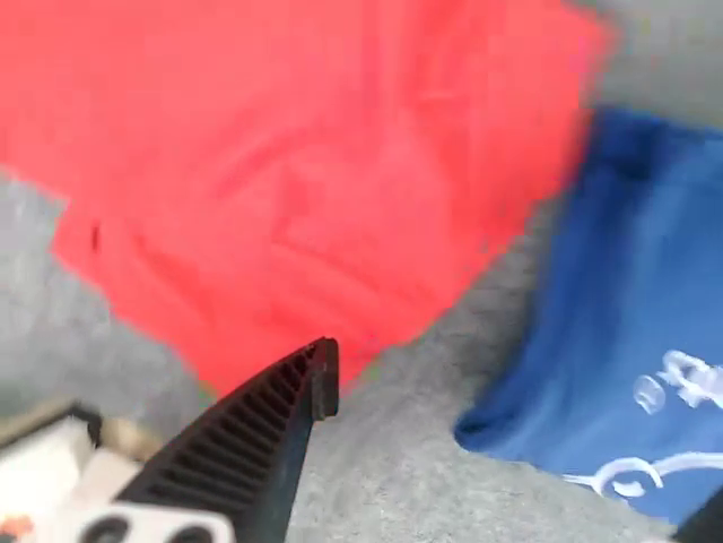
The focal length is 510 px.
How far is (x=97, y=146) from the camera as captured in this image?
0.645 feet

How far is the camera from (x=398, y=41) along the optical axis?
0.181 metres

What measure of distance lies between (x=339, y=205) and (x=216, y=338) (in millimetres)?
86

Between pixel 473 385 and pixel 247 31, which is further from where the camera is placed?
pixel 473 385

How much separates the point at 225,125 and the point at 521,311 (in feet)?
0.476

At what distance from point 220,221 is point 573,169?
0.142 m

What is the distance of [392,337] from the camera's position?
231mm

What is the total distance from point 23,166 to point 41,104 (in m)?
0.027

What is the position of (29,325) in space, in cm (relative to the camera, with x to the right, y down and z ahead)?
(-15.5, 2.4, 23.0)

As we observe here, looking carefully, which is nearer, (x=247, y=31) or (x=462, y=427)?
(x=247, y=31)

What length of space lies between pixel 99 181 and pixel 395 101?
12.0cm

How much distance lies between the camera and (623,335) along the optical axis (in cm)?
18.1

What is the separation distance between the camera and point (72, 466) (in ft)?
0.800

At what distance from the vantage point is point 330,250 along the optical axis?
214mm

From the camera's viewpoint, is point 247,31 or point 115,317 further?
point 115,317

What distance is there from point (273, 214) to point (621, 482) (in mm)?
196

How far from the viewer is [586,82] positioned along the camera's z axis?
18.7 centimetres

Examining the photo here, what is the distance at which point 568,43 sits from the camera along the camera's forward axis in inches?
7.15

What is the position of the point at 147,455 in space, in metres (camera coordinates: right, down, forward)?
(-0.118, 0.095, 0.267)

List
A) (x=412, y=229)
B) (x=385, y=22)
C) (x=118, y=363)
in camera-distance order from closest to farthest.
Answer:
1. (x=385, y=22)
2. (x=412, y=229)
3. (x=118, y=363)

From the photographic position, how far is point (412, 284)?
0.722 ft

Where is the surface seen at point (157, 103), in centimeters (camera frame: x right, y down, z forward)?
(-8.0, -6.2, 19.0)

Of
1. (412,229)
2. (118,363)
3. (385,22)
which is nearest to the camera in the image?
(385,22)
